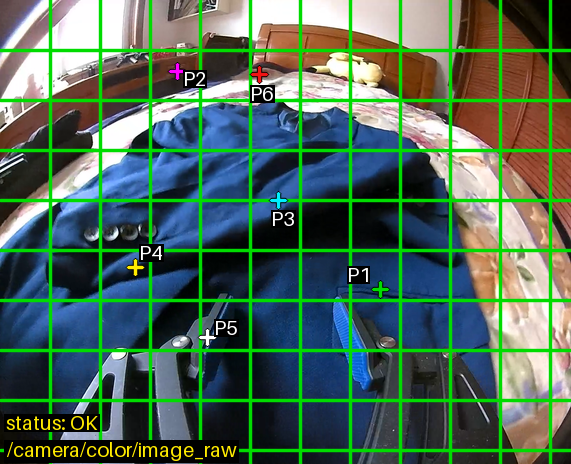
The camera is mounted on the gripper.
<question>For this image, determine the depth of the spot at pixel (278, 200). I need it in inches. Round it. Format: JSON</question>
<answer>{"estimate_in": 7}</answer>
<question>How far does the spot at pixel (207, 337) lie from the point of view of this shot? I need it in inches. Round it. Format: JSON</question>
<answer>{"estimate_in": 3}</answer>
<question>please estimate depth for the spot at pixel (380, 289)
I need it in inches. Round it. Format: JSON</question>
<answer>{"estimate_in": 6}</answer>
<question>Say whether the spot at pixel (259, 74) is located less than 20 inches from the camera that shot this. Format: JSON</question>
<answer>{"estimate": false}</answer>
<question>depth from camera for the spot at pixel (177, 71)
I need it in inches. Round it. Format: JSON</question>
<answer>{"estimate_in": 43}</answer>
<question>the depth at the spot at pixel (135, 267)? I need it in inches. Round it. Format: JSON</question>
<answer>{"estimate_in": 5}</answer>
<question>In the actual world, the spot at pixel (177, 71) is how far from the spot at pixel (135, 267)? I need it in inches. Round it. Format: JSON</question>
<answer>{"estimate_in": 68}</answer>
